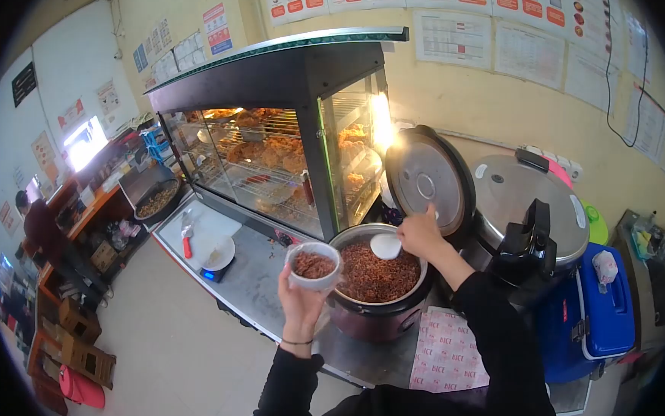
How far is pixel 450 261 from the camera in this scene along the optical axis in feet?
1.128

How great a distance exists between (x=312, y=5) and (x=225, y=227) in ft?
3.380

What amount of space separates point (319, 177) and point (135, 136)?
266.7 centimetres

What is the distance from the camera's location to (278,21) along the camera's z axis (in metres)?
0.814

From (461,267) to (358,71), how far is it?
46.5cm

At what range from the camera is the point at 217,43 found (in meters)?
0.920

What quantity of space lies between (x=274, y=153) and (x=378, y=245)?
1.318ft

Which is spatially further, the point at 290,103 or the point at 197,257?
the point at 197,257

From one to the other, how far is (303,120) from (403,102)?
2.189 ft

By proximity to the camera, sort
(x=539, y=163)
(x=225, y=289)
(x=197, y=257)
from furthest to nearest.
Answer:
1. (x=197, y=257)
2. (x=225, y=289)
3. (x=539, y=163)

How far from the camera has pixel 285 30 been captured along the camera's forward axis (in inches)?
33.22

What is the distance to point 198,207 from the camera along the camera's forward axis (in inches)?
41.29

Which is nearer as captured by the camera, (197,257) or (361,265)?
(361,265)

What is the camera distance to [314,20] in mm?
767

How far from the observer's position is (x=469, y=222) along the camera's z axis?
0.384 m

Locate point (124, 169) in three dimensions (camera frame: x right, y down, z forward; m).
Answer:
(-2.095, -0.374, 1.632)

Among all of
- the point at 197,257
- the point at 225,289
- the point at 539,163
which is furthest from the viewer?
the point at 197,257

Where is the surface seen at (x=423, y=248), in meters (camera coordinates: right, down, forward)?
(0.155, 0.070, 0.379)

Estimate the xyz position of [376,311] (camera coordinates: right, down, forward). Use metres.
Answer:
(0.085, 0.204, 0.425)

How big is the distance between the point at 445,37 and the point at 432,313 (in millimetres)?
931

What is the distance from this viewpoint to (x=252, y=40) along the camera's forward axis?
0.889 meters

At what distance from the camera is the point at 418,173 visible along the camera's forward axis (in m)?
0.496

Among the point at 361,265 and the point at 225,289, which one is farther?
the point at 225,289
